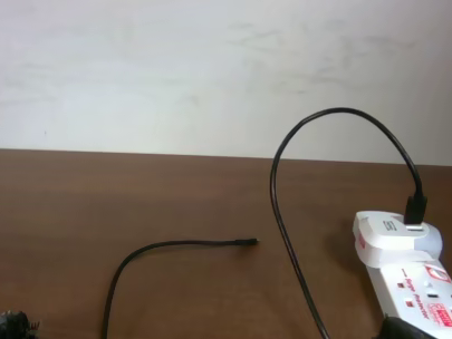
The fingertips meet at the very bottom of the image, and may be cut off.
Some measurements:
**side-to-side offset of the socket at (422,292) from fingertips
I need it in metres. Leave out the unit. Count left as positive.**
-0.189

**What is the remaining forward travel for the fingers to reach the socket at (422,292) (metres)? Leave out the unit.**
0.184

